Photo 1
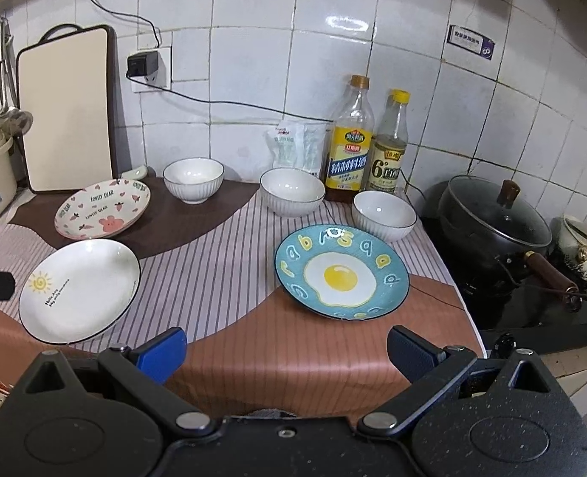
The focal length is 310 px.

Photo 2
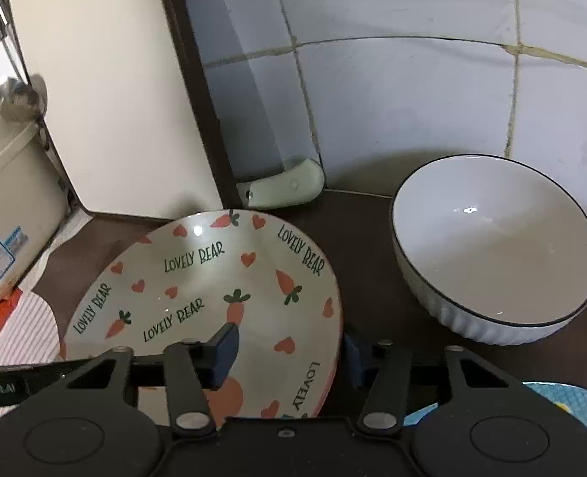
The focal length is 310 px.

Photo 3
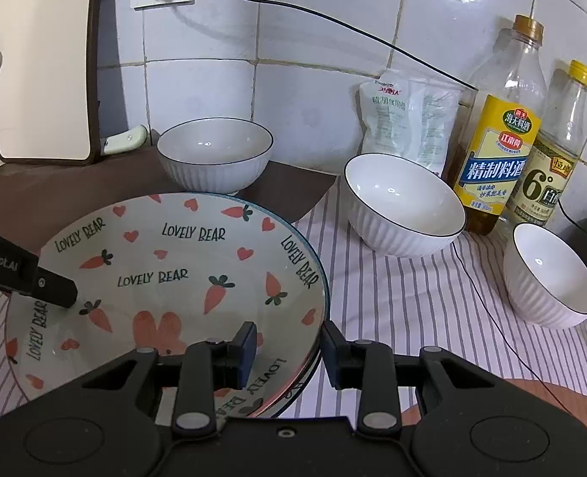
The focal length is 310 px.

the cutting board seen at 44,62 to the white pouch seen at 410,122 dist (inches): 19
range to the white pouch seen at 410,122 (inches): 12
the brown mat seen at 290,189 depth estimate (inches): 14
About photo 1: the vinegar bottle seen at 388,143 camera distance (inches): 23
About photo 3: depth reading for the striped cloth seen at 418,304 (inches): 10
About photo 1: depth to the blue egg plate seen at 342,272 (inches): 19
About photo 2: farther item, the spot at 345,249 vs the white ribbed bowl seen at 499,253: spot at 345,249
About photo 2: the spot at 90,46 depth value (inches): 8
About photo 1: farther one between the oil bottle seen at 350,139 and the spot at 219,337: oil bottle seen at 350,139
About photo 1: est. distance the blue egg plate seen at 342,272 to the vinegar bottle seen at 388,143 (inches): 11
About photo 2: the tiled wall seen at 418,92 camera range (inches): 8
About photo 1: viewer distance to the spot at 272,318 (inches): 16
